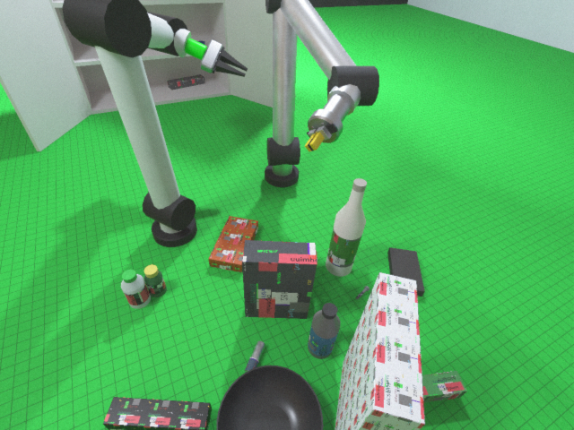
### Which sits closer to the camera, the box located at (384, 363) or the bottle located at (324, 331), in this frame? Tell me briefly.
Going with the box.

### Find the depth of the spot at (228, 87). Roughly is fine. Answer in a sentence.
I'd say 176 cm.

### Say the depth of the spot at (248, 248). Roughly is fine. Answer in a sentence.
Its depth is about 69 cm.

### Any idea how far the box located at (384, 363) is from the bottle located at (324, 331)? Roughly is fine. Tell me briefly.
~27 cm

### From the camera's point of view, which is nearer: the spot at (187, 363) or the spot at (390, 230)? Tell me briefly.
the spot at (187, 363)

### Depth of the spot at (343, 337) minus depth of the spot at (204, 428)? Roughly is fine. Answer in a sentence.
The gap is 19 cm.

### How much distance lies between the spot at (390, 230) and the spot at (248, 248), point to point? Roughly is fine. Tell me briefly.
Just about 56 cm.

